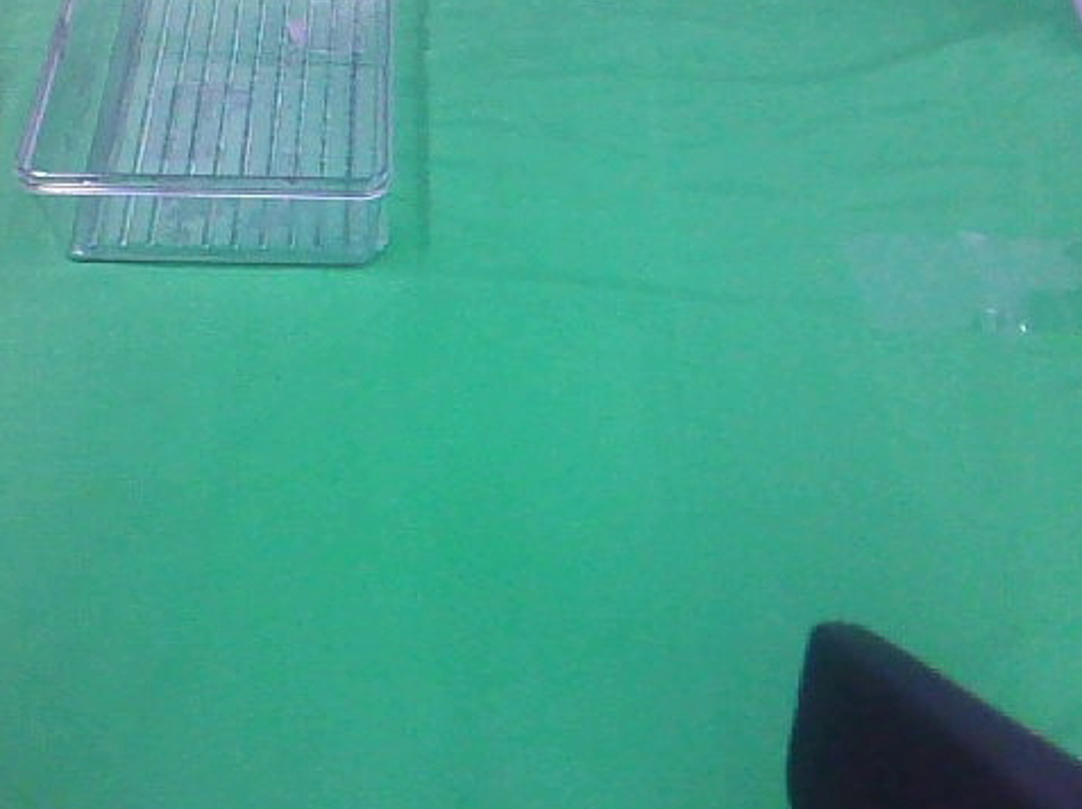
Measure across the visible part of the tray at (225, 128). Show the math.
Physical size ≈ 14.4 cm
Opposite edges: (43, 77), (392, 83)
Size in the image = √((392 − 43)² + (83 − 77)²) = 349 px
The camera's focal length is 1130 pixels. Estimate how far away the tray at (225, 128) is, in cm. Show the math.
Distance from the camera = focal length × physical size / size in the image = 1130 × 14.4 / 349 = 46.6 cm
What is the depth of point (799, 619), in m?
0.348
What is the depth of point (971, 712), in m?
0.099
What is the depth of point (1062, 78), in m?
0.496
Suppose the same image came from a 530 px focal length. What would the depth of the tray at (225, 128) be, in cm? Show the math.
Distance from the camera = focal length × physical size / size in the image = 530 × 14.4 / 349 = 21.9 cm
